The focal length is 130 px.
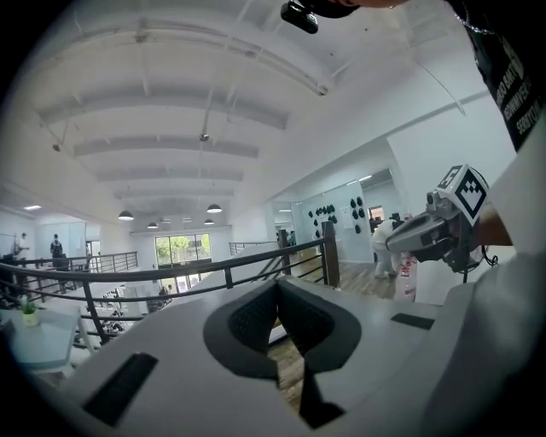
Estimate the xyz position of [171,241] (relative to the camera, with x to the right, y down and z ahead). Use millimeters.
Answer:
(-5180, 1237, 5405)

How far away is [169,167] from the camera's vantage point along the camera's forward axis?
346.3 cm

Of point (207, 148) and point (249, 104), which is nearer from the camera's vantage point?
point (249, 104)

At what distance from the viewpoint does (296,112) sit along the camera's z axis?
2296 mm

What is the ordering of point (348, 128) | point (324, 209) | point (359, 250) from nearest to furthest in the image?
1. point (348, 128)
2. point (359, 250)
3. point (324, 209)

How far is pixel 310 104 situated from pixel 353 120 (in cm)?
105.6

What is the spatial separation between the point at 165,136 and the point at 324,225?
410.7 cm

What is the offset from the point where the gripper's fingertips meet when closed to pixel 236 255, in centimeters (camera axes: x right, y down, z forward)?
(-81.3, 76.3, 251.8)

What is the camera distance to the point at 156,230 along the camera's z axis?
480.3 centimetres

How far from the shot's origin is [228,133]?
9.241 feet

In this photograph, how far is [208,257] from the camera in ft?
20.686

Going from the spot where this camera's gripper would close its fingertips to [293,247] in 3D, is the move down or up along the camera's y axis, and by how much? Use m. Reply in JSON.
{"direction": "down", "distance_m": 0.314}

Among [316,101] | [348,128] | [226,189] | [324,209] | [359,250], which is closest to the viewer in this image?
[348,128]

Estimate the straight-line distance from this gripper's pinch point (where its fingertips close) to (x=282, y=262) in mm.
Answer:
3211

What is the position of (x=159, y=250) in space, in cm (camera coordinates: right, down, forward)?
(-596.0, 171.8, 525.8)

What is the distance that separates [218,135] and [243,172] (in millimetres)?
2106

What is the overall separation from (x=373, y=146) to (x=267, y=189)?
8.607ft

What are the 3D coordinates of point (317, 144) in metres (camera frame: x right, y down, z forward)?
(0.741, -1.250, 1.990)

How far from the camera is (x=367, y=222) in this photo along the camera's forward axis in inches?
120.72

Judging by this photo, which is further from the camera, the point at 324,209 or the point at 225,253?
the point at 225,253

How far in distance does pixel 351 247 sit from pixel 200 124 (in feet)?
16.892

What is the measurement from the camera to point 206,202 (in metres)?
6.032

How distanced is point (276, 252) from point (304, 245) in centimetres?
45.3

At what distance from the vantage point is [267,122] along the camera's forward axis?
2411 millimetres

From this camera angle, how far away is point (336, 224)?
3.897m

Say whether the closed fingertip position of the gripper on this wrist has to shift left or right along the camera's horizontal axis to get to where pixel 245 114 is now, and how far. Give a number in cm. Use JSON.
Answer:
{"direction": "left", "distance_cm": 59.1}

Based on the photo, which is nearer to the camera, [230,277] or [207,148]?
[230,277]
